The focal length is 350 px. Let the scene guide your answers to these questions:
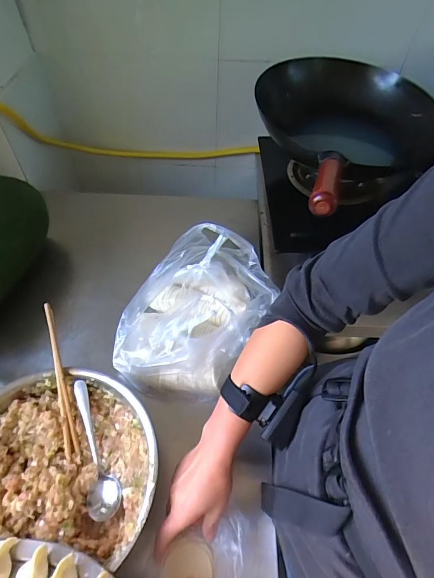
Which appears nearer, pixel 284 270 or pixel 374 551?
pixel 374 551

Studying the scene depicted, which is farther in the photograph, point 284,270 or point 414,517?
point 284,270

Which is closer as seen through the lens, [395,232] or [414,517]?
[414,517]

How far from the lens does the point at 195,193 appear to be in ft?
4.099

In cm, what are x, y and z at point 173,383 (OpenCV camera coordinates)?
(-6.7, 14.4, 53.9)

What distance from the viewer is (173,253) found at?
0.564m

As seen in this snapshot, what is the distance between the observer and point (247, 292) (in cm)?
60.8

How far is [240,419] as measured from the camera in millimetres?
408

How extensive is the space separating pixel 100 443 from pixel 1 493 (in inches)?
4.84

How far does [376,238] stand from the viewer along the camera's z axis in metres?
0.312

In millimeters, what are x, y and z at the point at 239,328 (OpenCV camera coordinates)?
(33, 58, 516)

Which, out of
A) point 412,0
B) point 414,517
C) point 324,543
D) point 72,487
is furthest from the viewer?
point 412,0

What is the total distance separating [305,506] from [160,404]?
0.943 feet

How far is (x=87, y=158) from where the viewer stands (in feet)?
3.551

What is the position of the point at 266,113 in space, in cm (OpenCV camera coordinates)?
(11.5, -40.9, 81.1)

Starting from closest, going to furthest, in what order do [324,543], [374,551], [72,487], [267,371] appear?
1. [374,551]
2. [324,543]
3. [267,371]
4. [72,487]

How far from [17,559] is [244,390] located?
11.44 inches

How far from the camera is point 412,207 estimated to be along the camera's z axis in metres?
0.287

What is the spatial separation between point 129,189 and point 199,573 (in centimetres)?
109.9

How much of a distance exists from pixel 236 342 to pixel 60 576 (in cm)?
32.3

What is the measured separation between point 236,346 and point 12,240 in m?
0.483

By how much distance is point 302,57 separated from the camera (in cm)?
81.7

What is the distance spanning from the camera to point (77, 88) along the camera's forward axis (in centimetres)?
116.3
